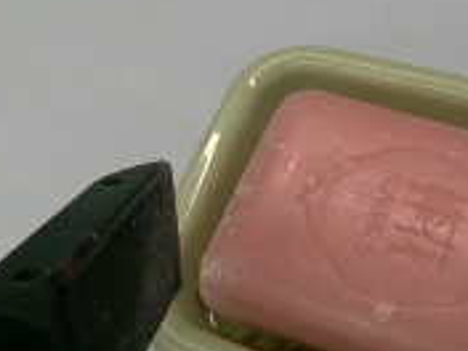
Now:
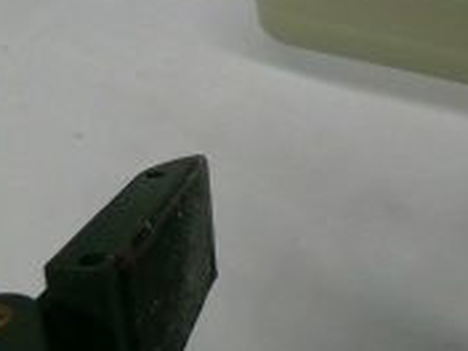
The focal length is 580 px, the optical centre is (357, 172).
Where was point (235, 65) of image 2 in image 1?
out of view
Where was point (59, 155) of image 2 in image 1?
out of view
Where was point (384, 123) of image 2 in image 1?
out of view
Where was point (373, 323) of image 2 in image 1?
out of view
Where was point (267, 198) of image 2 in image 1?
out of view
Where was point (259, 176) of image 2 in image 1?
out of view
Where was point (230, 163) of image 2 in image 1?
out of view
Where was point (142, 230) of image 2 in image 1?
on the gripper
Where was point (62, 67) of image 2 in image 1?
out of view
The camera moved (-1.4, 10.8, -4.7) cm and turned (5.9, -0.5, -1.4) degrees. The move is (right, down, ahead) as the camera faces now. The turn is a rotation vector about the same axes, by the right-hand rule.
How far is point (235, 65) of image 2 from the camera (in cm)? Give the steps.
Same point in image 1: out of view, so can't triangulate
Estimated depth ≈ 18.2 cm
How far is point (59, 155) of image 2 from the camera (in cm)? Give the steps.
Same point in image 1: out of view, so can't triangulate
Estimated depth ≈ 16.7 cm
